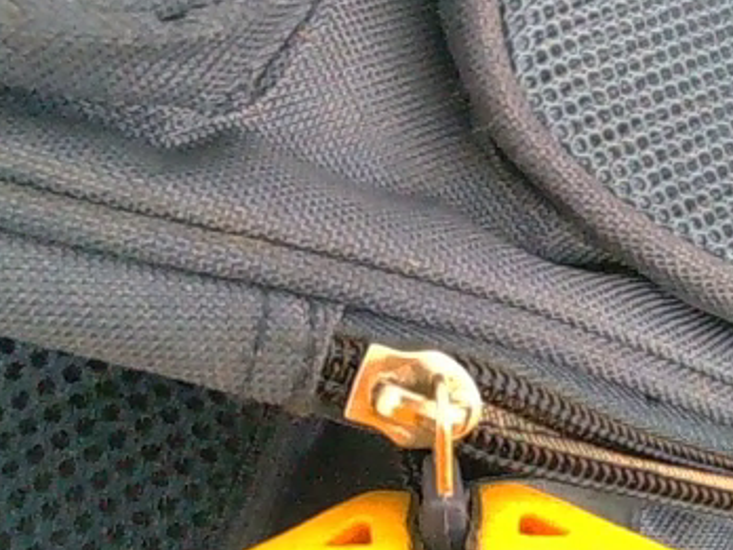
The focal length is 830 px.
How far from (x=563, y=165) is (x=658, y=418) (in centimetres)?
3.2

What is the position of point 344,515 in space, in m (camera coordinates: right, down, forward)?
(-0.002, 0.024, 0.085)

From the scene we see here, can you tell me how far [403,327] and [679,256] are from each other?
0.033 m

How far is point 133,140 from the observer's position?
85mm

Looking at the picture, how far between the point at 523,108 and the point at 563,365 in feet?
0.096

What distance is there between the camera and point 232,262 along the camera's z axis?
8.3 centimetres

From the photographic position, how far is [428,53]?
0.097 m

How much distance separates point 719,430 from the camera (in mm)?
97

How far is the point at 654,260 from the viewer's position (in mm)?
93

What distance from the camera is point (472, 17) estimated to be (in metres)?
0.092

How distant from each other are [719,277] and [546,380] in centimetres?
2.4

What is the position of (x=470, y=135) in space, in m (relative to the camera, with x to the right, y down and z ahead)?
(0.012, -0.017, 0.097)

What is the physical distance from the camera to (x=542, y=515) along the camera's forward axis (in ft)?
0.271

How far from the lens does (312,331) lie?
0.279 feet
